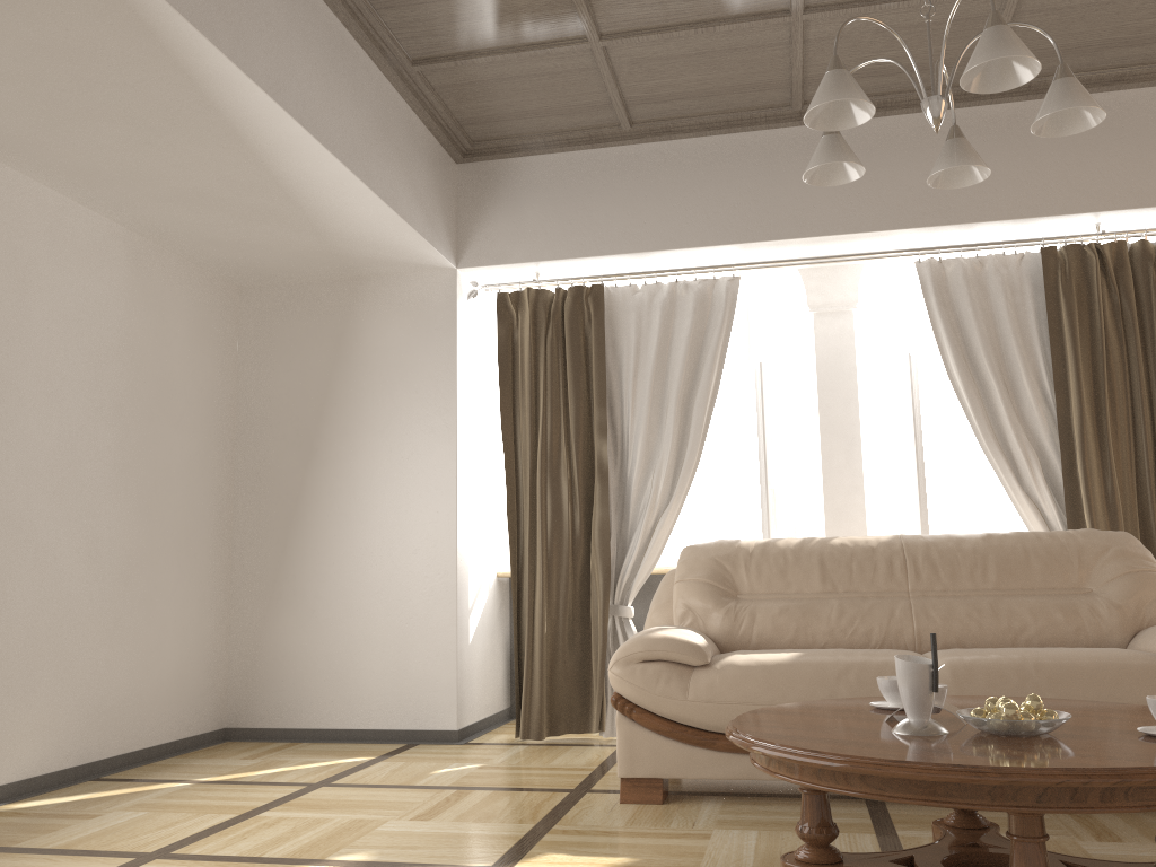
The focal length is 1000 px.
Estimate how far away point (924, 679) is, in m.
2.122
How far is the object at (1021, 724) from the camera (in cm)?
213.6
